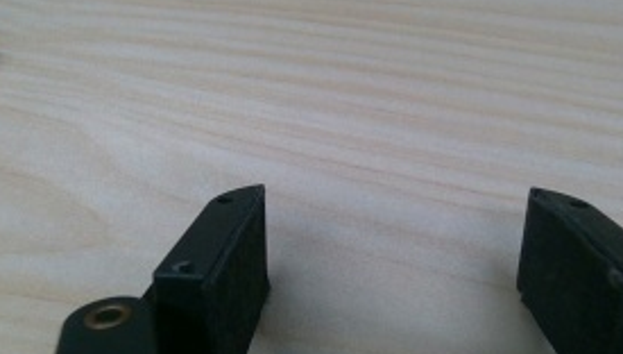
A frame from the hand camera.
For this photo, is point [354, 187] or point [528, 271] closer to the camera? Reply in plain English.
In the depth comparison of point [354, 187] and point [528, 271], the closer one is point [528, 271].
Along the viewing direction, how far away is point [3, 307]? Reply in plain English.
In this image, the depth of point [3, 307] is roughly 110 mm.
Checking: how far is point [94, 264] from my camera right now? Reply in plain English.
In camera coordinates, point [94, 264] has a depth of 114 mm.
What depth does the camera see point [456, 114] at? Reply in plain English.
The range from the camera to point [456, 114] is 130 mm.
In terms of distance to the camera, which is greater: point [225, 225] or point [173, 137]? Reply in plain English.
Of point [225, 225] and point [173, 137], the one sitting further away is point [173, 137].
